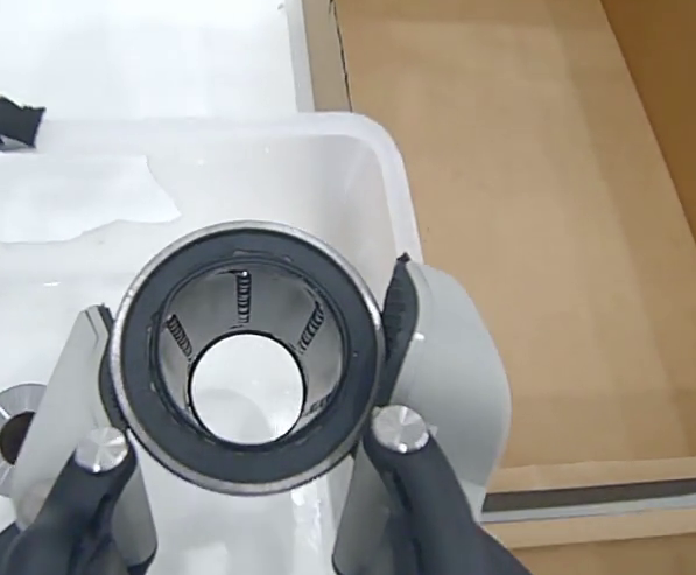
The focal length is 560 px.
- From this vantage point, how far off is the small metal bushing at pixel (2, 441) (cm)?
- 16.7 cm.
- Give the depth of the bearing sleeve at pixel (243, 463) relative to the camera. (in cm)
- 9.6 cm.
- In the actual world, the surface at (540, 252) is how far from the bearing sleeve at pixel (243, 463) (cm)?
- 23.7 cm.
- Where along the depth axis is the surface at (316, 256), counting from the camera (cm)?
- 11.0 cm.
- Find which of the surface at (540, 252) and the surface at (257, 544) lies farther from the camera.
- The surface at (540, 252).
